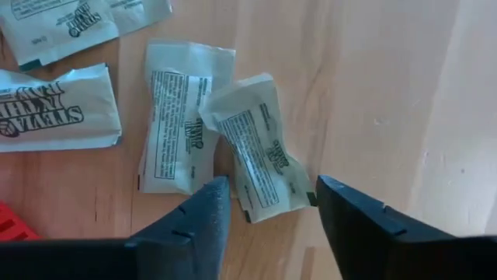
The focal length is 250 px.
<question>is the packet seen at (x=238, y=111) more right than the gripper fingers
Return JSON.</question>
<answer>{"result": false}</answer>
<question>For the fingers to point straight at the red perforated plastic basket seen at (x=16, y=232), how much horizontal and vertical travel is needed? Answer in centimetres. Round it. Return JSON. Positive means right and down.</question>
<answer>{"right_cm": -10, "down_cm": 1}</answer>
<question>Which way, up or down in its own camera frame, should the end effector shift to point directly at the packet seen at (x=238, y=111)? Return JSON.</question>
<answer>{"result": "up"}</answer>
